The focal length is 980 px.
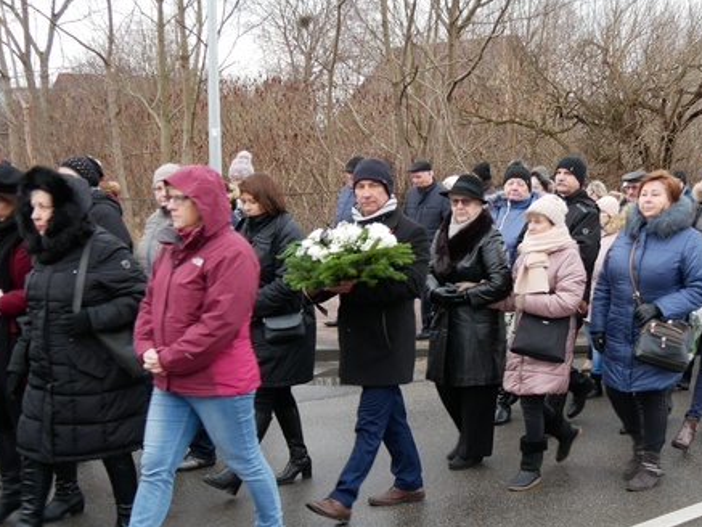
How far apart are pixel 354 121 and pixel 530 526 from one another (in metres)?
17.0

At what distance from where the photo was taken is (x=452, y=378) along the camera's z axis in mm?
6082

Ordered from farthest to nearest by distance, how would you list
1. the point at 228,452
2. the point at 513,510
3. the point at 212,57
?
1. the point at 212,57
2. the point at 513,510
3. the point at 228,452

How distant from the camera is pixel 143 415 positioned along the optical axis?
5.11 metres

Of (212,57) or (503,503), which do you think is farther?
(212,57)

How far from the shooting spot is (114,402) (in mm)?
5018

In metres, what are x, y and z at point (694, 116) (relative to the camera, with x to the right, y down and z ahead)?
(5.43, -2.33, 15.14)

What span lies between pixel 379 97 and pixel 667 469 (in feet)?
51.8

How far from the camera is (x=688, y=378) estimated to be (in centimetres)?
902

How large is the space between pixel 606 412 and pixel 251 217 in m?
3.76

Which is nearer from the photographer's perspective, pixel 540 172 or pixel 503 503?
pixel 503 503

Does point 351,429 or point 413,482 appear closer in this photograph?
point 413,482

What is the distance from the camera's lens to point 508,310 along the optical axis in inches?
243

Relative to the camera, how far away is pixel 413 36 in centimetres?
1717

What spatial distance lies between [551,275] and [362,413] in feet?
4.86

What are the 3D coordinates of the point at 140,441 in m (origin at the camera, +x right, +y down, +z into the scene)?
(-1.07, 0.91, 5.08)

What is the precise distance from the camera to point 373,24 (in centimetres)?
1908

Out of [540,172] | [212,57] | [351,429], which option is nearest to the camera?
[351,429]

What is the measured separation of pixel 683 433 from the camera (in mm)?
6686

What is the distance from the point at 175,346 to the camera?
14.8ft

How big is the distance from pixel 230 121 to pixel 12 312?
1853 cm

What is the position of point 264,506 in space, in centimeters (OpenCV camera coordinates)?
(-43, 121, 486)

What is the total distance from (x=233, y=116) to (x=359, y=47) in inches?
161
